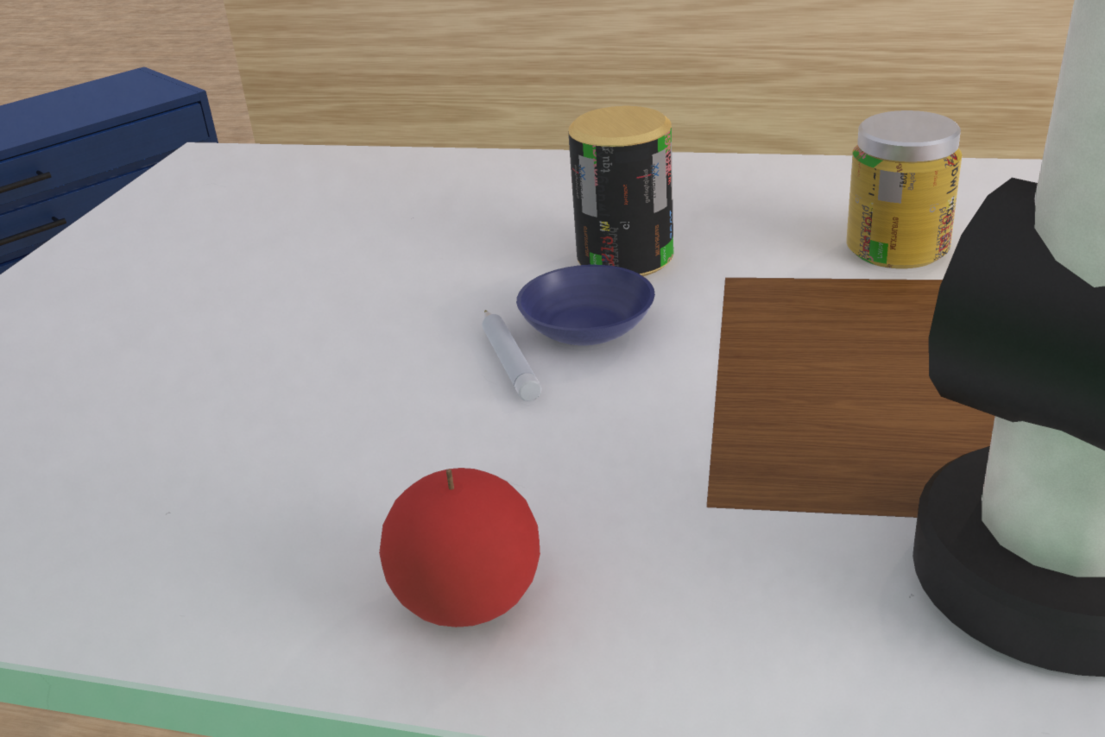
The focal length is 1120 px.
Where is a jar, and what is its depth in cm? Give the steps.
Pixel: (904, 188)
Opposite edges: (899, 267), (910, 111)
Apparent span = sqrt((910 - 899)^2 + (267 - 111)^2) = 156 px
Real span: about 11.3 cm
Distance from the camera = focal length * real span / apparent span = 1120 * 11.3 / 156 = 81.1 cm
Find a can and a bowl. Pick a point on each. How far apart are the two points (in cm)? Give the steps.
Can: pixel (622, 188), depth: about 78.8 cm
Bowl: pixel (585, 303), depth: about 79.1 cm
Offset across the image: about 8.5 cm
Depth offset = 79.1 - 78.8 = 0.3 cm
Total distance = sqrt(offset across the image^2 + depth offset^2) = sqrt(8.5^2 + 0.3^2) = 8.5 cm
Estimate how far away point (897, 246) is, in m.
0.797
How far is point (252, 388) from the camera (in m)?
0.736
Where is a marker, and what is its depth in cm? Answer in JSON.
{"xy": [511, 357], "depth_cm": 71.7}
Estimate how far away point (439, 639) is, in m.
0.529
